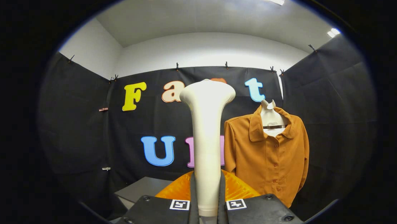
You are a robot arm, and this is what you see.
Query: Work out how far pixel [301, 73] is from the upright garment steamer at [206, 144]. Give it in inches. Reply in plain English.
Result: A string stretched from pixel [301, 73] to the upright garment steamer at [206, 144] would measure 47.9 inches.
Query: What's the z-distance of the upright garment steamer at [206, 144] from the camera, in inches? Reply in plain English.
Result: The camera depth at the upright garment steamer at [206, 144] is 4.7 inches.
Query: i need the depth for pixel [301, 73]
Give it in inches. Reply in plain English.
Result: Looking through the camera, pixel [301, 73] is about 28.2 inches away.
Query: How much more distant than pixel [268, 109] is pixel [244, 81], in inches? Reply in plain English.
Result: The front-to-back separation from pixel [268, 109] back to pixel [244, 81] is 23.7 inches.
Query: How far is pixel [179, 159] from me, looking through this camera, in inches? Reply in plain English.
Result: Seen from the camera, pixel [179, 159] lies at a depth of 35.6 inches.
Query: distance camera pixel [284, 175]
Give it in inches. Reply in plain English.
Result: The depth of pixel [284, 175] is 12.8 inches.
